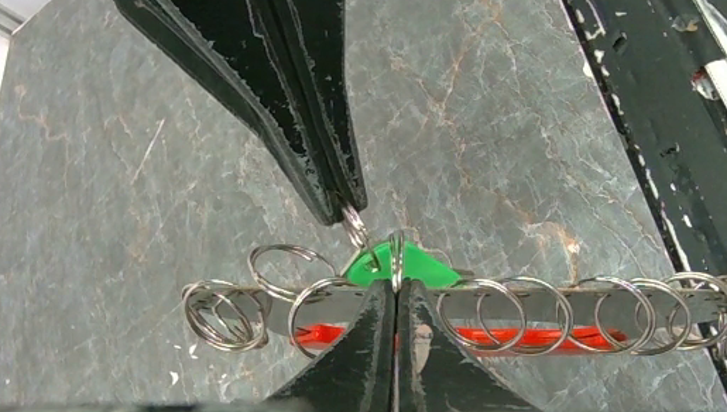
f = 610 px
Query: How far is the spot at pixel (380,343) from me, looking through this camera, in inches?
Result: 4.1 inches
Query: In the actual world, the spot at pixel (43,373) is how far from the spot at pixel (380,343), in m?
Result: 0.553 meters
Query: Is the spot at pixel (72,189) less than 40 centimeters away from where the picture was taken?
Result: Nope
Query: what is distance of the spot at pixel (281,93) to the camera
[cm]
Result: 12.4 centimeters
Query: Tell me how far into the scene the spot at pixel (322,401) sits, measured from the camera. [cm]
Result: 8.1 centimeters
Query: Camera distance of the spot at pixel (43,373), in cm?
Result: 55.9 centimeters
